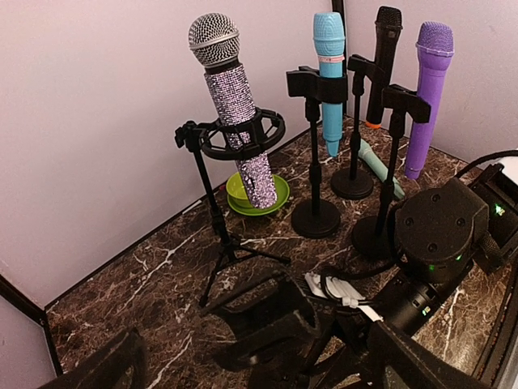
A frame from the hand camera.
1. As seen by the hand camera, should the hand move up or down to line up on the teal microphone at (328, 24)? Reply in plain English.
Up, in its own frame.
2. As seen by the hand camera, should the hand move up or down to line up on the tripod stand at (188, 137)? Reply in plain English.
Up, in its own frame.
3. how far left-right is the teal microphone at (328, 24) relative to the hand
Reply in plain English.
It's 9.5 centimetres to the right.
4. left or right to line up w/ the tripod stand at (188, 137)? Reply in plain English.
Pretty sure it's left.
5. Let me know the depth of the teal microphone at (328, 24). Reply in plain English.
Looks like 30.8 centimetres.
